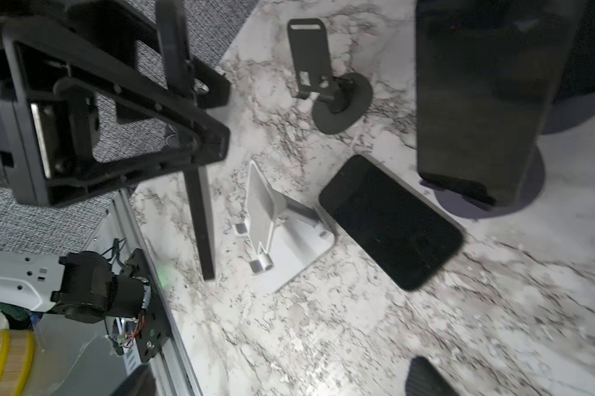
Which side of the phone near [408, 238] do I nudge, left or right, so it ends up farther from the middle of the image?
left
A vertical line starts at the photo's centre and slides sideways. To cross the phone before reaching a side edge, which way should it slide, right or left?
right
